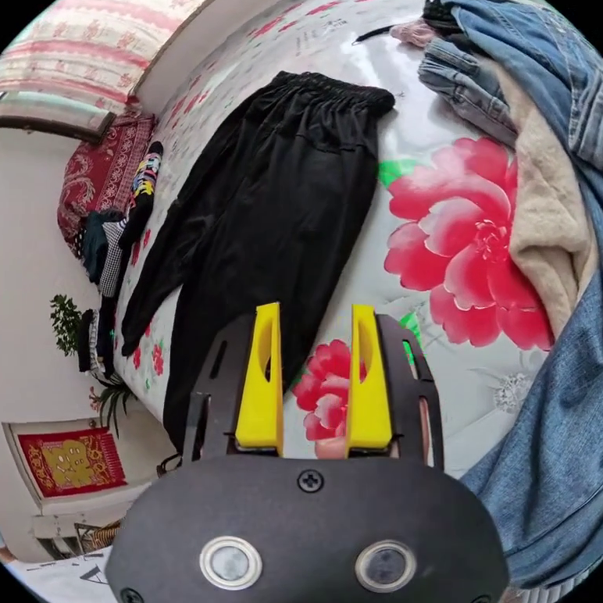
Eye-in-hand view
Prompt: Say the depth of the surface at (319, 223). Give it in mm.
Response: 187 mm.

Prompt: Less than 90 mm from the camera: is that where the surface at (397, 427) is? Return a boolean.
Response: True

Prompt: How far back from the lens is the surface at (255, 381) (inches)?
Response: 3.0 in.

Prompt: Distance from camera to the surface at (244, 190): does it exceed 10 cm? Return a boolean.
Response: True

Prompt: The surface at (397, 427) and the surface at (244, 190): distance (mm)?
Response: 304 mm.

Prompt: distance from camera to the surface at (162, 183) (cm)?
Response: 58.2 cm.

